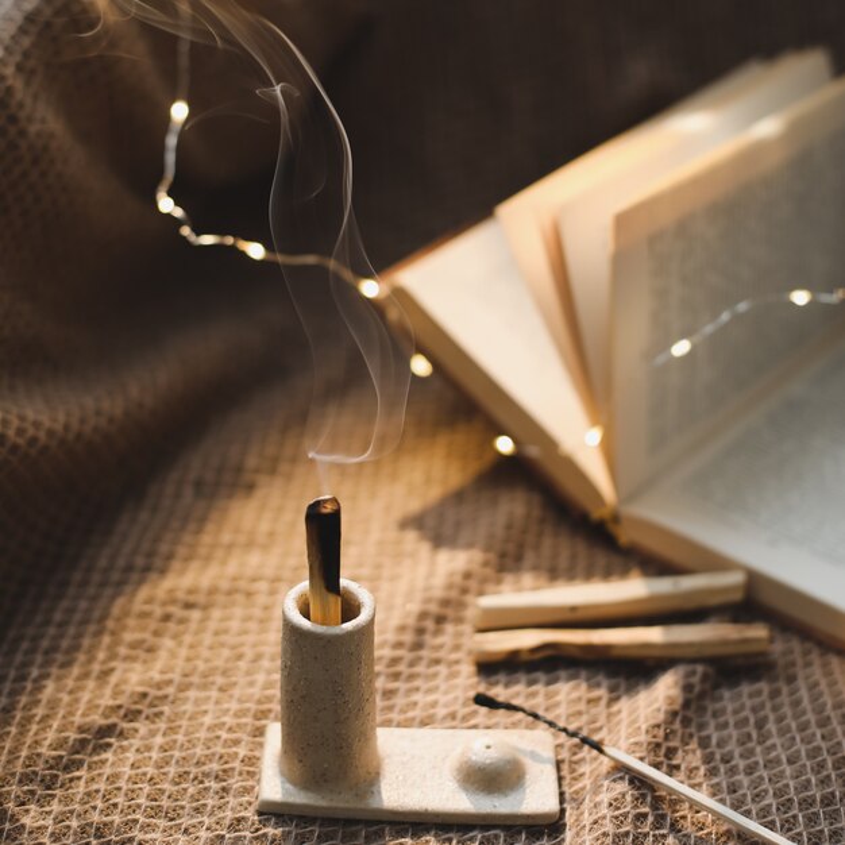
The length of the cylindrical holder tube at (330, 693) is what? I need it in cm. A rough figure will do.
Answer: 6 cm
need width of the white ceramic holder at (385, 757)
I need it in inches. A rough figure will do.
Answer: 4 in
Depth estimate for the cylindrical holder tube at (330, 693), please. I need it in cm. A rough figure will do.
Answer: 52 cm
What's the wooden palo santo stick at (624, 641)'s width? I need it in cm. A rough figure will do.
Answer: 1 cm
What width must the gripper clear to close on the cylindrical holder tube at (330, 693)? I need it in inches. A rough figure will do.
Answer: 1 in
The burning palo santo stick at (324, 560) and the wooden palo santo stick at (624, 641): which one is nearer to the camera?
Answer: the burning palo santo stick
